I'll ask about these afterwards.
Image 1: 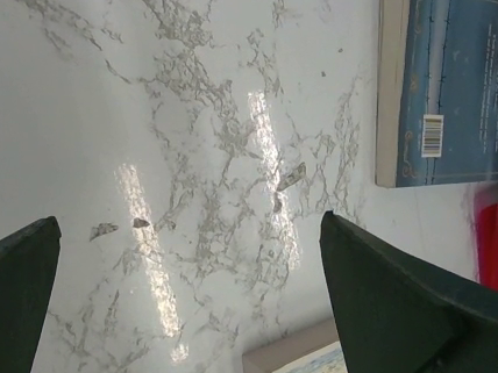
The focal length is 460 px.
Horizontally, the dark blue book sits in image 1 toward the right.
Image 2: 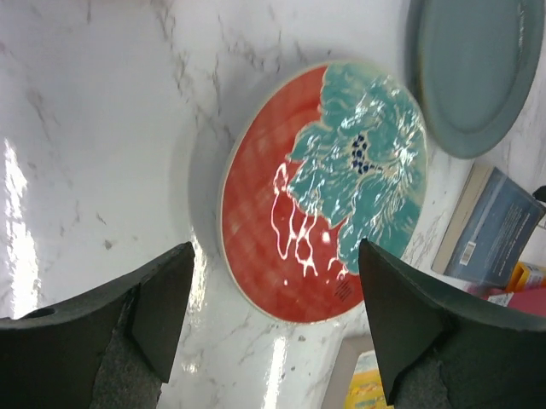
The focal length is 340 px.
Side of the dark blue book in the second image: right.
